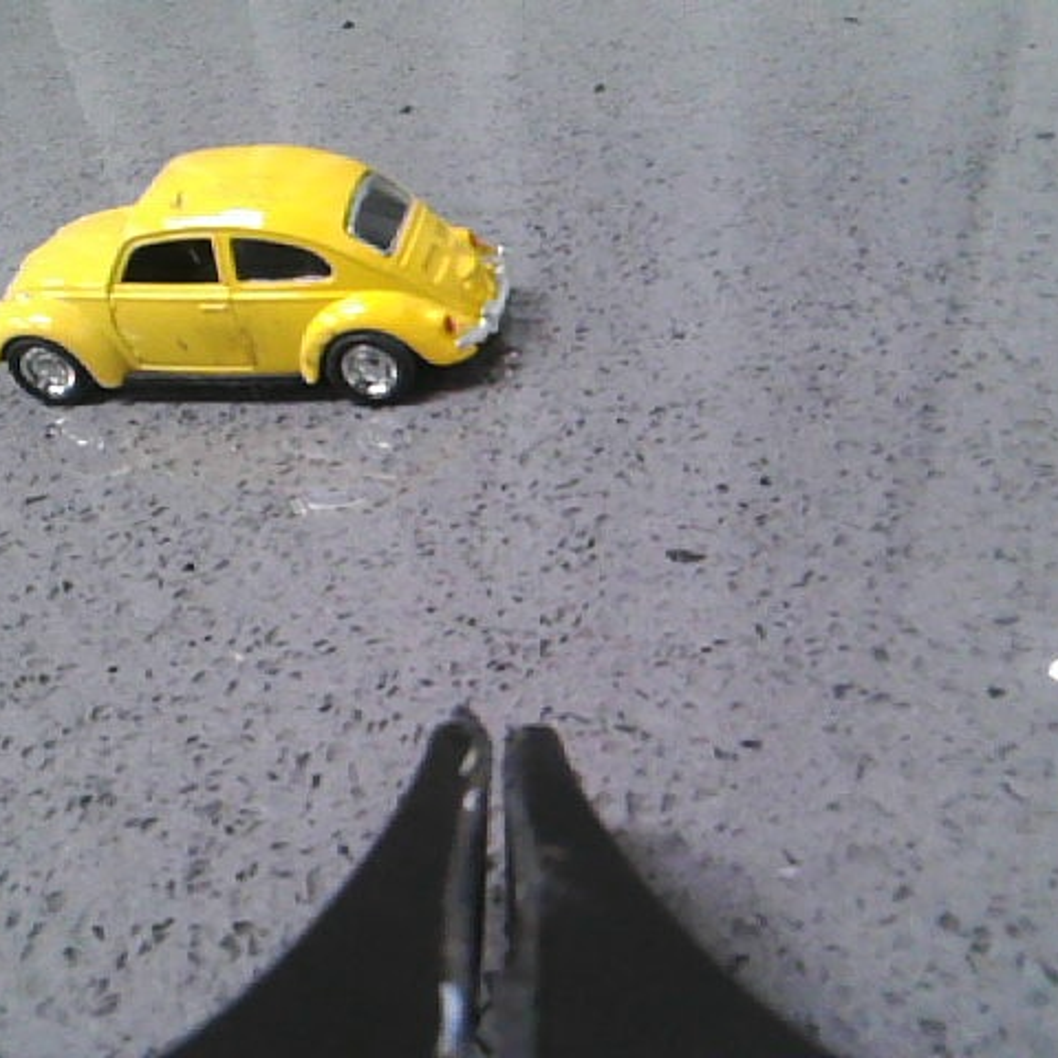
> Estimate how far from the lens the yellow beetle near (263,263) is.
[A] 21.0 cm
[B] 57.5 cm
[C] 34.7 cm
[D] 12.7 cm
[A] 21.0 cm
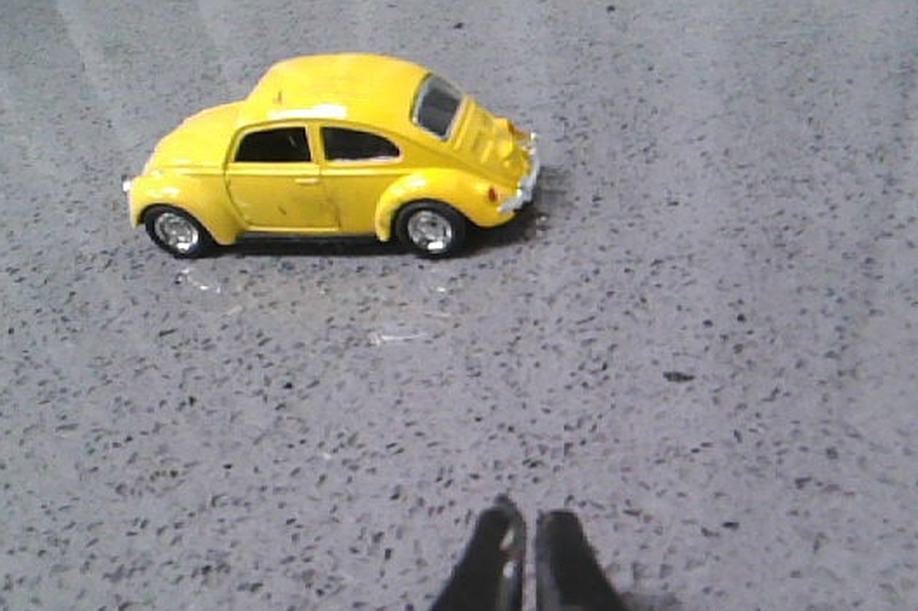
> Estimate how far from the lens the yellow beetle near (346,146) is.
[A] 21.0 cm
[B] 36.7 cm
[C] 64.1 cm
[A] 21.0 cm
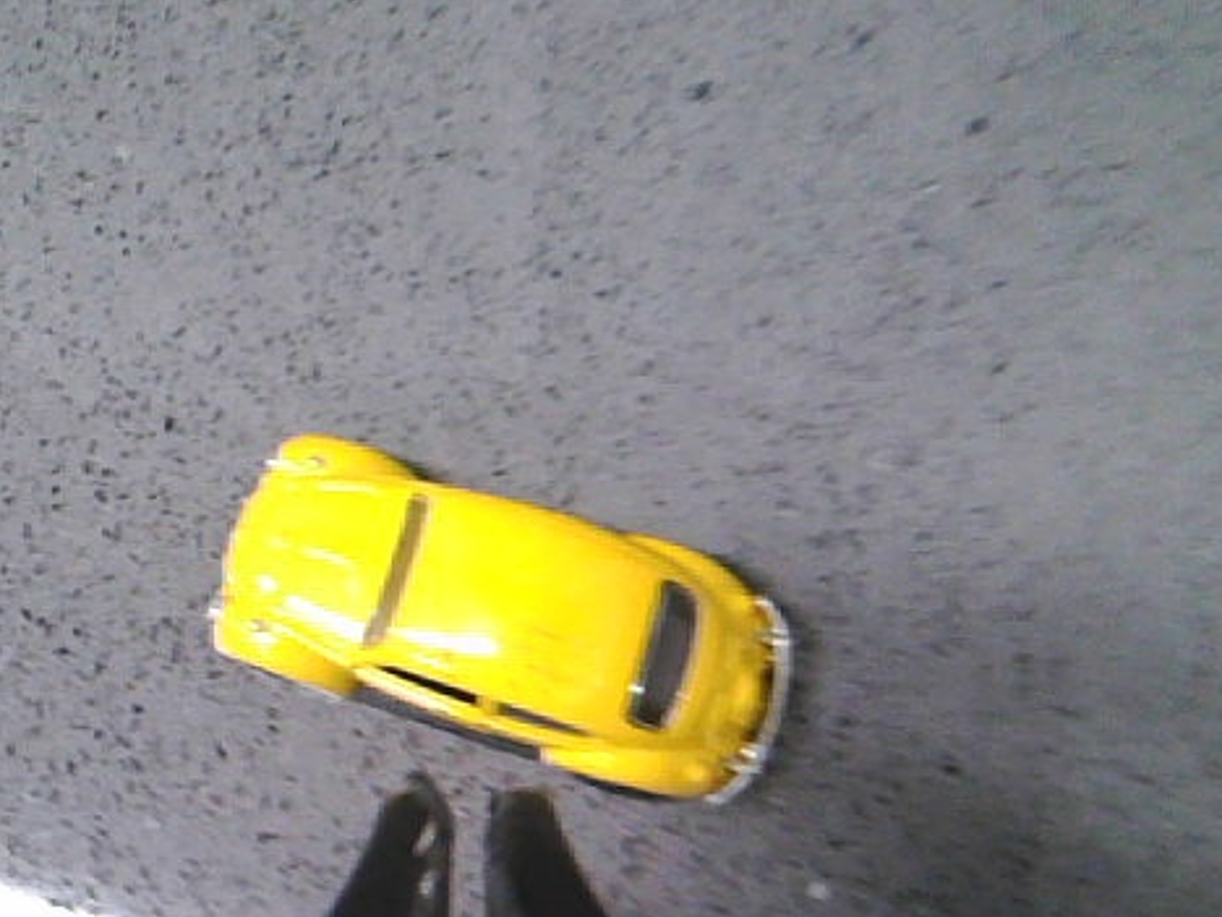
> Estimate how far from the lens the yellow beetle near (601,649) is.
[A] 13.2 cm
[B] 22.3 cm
[B] 22.3 cm
